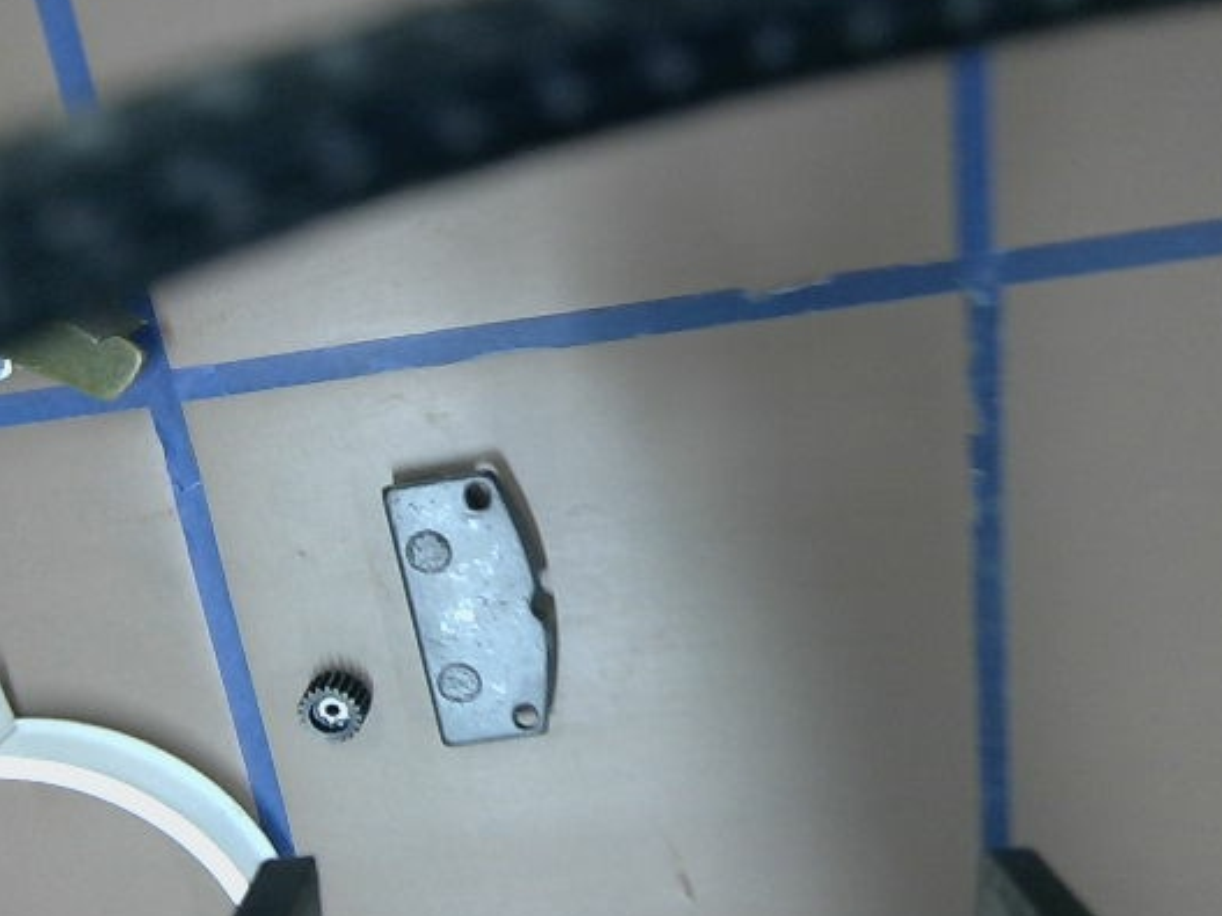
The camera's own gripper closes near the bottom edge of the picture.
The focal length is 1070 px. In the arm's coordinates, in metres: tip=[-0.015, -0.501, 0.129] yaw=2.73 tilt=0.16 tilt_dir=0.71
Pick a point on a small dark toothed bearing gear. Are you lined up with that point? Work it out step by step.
Small dark toothed bearing gear: at (337, 699)
Spot straight below the gripper: (642, 530)
Offset right in the picture ≈ -0.098 m
Offset up in the picture ≈ -0.056 m
Picture right, in the arm's axes = (cos(yaw), sin(yaw)) = (cos(2.73), sin(2.73)) = (-0.916, 0.400)
Picture up, in the arm's axes = (-sin(yaw), cos(yaw)) = (-0.400, -0.916)
Move = offset right * picture right + offset up * picture up = -0.098 * (-0.916, 0.400) + (-0.056) * (-0.400, -0.916) = (0.112, 0.012) m
New position = tip + move = (-0.015, -0.501) + (0.112, 0.012) = (0.097, -0.489) m
Length of the move = sqrt(0.112^2 + 0.012^2) = 0.113 m
Lined up (within 0.02 m)? 0.113 >= 0.02, so no
